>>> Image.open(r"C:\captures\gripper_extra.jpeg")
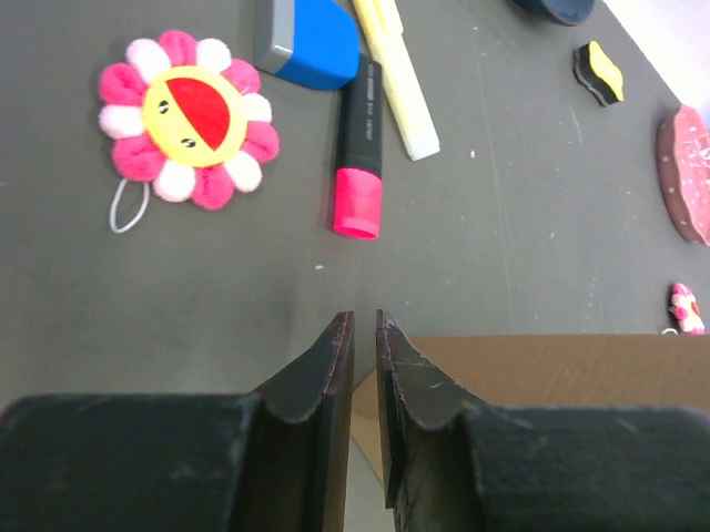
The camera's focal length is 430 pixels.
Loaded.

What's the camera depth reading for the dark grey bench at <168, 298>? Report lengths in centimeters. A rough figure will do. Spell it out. eighteen centimetres
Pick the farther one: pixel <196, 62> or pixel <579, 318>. pixel <579, 318>
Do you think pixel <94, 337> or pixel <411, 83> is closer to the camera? pixel <94, 337>
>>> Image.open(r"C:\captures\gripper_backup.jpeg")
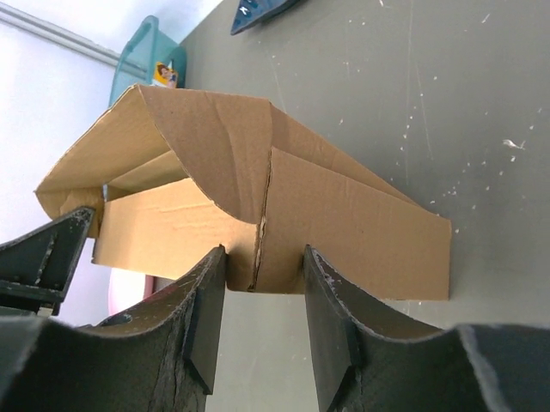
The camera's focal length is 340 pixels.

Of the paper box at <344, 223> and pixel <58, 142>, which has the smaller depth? the paper box at <344, 223>
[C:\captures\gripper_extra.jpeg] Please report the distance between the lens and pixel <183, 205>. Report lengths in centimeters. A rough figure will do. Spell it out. eighteen centimetres
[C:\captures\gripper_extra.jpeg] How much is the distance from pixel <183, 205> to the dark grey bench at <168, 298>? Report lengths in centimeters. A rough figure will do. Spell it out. four centimetres
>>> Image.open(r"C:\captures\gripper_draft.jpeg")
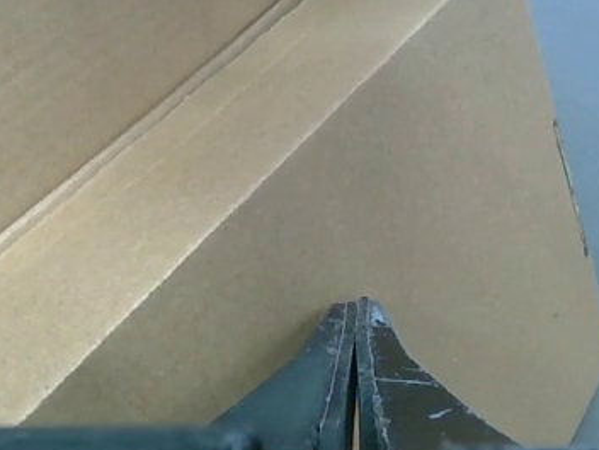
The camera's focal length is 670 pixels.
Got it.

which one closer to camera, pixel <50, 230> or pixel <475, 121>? pixel <50, 230>
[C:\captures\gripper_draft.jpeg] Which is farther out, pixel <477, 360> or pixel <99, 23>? pixel <477, 360>
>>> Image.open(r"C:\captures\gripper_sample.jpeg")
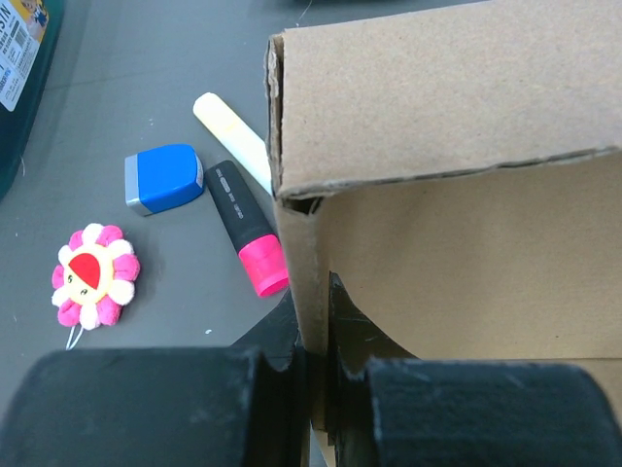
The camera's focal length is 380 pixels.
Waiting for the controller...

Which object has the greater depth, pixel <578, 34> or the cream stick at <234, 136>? the cream stick at <234, 136>
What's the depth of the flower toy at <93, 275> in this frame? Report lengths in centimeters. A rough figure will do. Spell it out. twenty-four centimetres
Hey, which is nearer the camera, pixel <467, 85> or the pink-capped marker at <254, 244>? pixel <467, 85>
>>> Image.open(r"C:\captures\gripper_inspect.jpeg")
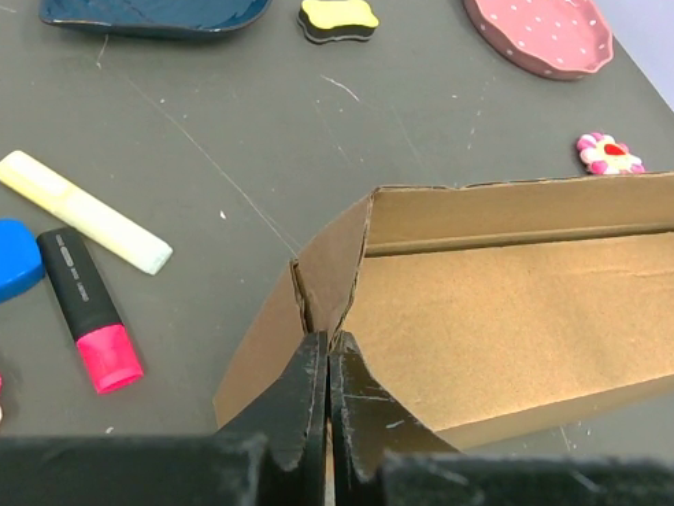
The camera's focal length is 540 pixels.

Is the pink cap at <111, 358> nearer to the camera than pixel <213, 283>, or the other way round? the pink cap at <111, 358>
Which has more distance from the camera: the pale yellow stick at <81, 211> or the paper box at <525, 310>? the pale yellow stick
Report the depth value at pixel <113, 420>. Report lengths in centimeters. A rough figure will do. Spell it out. twenty-nine centimetres
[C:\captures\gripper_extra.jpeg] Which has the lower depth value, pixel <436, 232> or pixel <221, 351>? pixel <221, 351>
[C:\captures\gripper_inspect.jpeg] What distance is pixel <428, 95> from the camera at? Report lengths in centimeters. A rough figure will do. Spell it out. fifty-two centimetres
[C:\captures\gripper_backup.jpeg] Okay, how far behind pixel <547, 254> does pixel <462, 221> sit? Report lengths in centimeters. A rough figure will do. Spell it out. four centimetres
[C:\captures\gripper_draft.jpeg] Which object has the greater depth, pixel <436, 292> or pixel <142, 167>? pixel <436, 292>
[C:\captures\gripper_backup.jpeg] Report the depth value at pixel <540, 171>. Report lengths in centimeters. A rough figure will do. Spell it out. twenty-two centimetres
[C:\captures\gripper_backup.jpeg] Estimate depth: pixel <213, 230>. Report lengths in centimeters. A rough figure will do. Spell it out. sixteen centimetres
